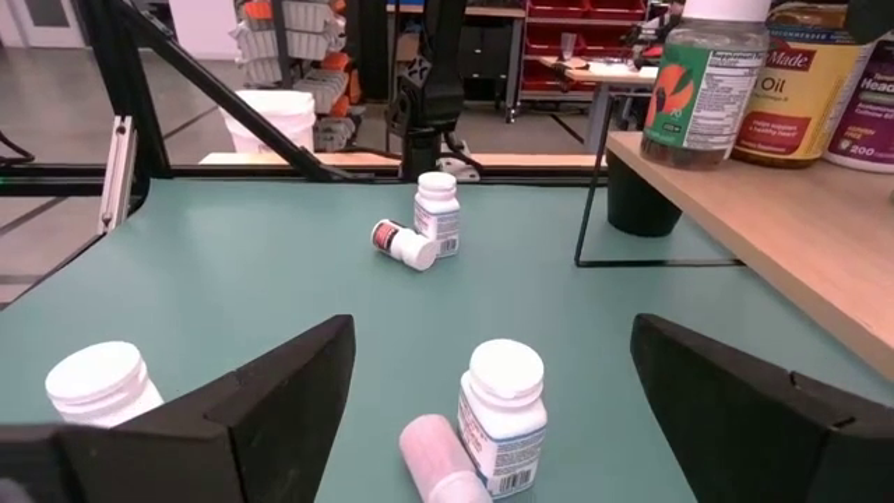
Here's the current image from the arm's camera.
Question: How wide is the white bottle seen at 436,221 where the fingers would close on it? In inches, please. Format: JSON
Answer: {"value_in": 1.8}

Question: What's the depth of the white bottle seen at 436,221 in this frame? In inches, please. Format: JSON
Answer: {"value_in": 18.2}

